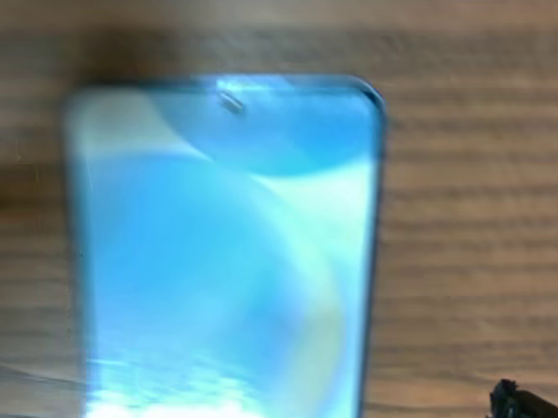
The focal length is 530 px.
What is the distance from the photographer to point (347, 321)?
0.144 metres

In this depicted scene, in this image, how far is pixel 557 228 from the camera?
0.163 meters

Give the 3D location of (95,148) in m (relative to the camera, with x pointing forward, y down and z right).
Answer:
(0.118, -0.014, -0.042)

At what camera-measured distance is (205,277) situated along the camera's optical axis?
0.130m

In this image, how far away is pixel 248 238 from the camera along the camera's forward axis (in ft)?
0.427

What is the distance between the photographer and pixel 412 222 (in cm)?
15.0

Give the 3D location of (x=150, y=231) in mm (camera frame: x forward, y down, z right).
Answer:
(125, 5, -31)

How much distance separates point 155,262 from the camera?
12.7 cm

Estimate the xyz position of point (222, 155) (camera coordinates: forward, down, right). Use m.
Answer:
(0.124, -0.012, -0.014)

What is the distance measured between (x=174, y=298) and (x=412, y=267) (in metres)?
0.069

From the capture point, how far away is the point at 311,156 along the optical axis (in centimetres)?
12.9

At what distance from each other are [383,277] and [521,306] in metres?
0.049

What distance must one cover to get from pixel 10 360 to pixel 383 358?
105mm

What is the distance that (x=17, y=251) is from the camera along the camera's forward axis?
0.125 metres

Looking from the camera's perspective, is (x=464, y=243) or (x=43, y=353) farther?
(x=464, y=243)

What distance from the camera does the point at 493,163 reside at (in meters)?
0.152

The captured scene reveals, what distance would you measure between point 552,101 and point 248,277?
0.320ft

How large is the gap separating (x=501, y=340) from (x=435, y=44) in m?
0.093

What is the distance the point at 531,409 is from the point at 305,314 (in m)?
0.063

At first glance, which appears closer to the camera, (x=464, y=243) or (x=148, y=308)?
(x=148, y=308)
